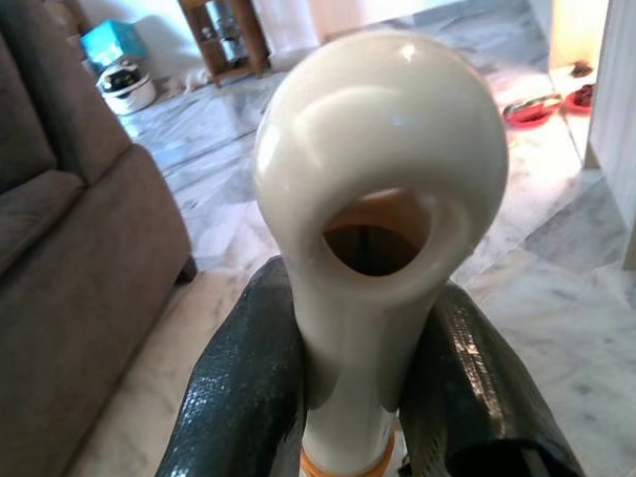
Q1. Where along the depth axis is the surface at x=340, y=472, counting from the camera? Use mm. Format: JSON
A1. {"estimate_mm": 97}

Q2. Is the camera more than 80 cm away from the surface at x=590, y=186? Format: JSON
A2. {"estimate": true}

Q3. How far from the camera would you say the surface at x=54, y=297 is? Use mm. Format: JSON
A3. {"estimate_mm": 844}

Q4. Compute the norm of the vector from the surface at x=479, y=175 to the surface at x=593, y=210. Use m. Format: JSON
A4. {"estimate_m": 1.213}

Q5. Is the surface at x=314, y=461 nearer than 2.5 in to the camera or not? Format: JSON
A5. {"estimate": false}

